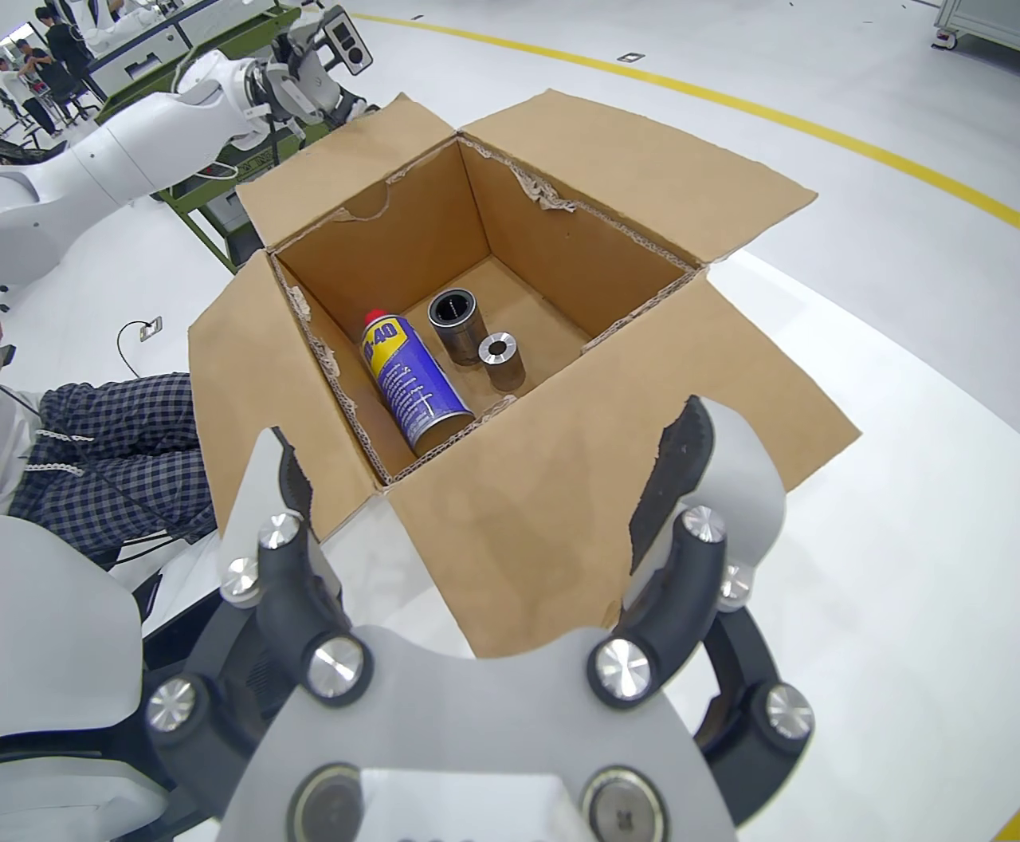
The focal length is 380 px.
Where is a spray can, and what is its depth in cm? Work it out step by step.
Pixel: (426, 404)
Edge pixels: (382, 393), (434, 359)
Apparent size = √((434 - 382)² + (393 - 359)²) = 62 px
True size ≈ 6.0 cm
Depth = focal length × true size / apparent size = 380 × 6.0 / 62 = 36.8 cm
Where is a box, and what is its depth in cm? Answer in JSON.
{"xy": [582, 220], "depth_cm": 29.4}
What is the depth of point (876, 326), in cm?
97.3
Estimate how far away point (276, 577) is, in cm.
7.3
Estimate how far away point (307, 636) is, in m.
0.065
